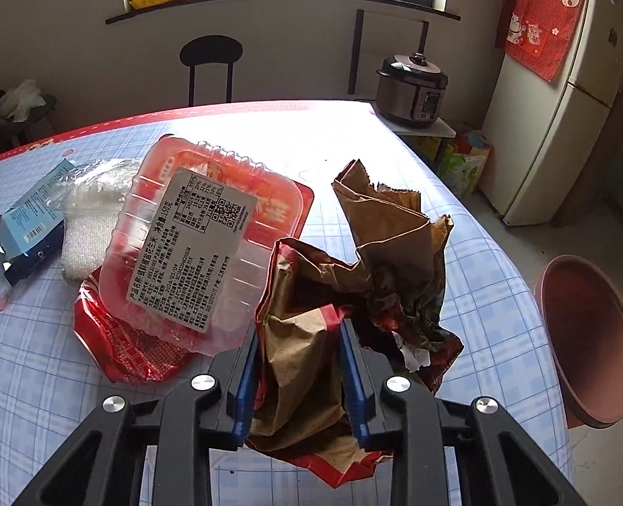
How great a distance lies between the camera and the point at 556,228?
4.748 feet

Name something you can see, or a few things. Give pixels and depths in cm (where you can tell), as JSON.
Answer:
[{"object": "fridge", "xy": [551, 119]}, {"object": "blue carton", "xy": [31, 222]}, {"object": "red wrapper", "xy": [124, 340], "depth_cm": 17.7}, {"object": "reddish-brown basin", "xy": [590, 335]}, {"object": "rice cooker", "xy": [411, 88], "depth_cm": 94.5}, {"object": "white label", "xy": [198, 252], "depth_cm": 15.4}]

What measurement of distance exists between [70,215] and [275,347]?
258mm

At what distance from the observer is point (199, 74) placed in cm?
104.2

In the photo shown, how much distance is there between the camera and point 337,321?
103 millimetres

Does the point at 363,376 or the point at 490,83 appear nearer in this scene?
the point at 363,376

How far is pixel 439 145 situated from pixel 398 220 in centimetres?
128.2

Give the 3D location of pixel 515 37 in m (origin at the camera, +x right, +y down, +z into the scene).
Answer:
(1.005, -1.031, 0.916)

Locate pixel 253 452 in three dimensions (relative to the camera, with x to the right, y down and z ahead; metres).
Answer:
(-0.036, 0.131, 0.164)

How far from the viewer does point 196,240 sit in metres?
0.154

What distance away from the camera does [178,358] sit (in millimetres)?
190

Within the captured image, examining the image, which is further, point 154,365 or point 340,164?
point 340,164

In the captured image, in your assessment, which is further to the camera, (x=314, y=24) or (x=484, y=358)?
(x=314, y=24)

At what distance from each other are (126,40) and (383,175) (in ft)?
3.990

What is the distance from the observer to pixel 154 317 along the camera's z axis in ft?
0.495

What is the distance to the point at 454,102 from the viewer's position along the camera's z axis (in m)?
1.407

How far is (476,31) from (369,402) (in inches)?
68.96

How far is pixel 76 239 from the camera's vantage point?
0.666ft
